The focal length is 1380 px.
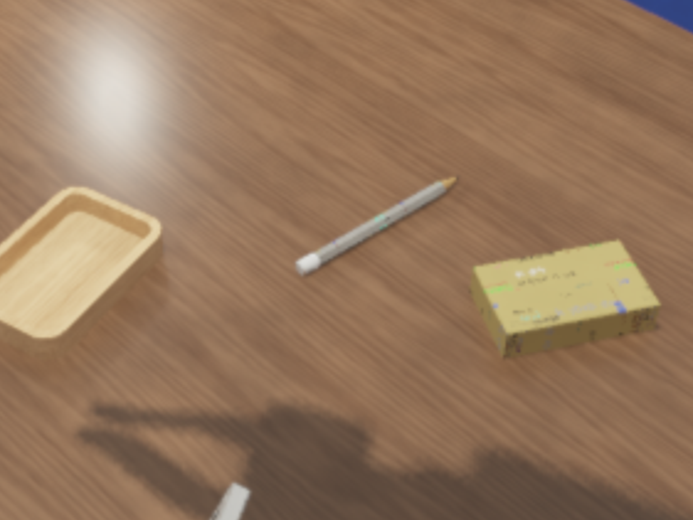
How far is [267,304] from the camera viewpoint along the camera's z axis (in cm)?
87.5

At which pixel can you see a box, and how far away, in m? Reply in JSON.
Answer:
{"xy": [563, 299], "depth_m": 0.854}

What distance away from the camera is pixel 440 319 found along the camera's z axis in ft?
2.86

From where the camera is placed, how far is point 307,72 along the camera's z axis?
1.05 m

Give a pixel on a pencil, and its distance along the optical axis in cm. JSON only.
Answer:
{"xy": [373, 225], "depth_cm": 91.7}

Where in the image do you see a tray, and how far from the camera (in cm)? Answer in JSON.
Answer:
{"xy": [60, 272], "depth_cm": 88.6}

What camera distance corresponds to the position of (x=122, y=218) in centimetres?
90.9
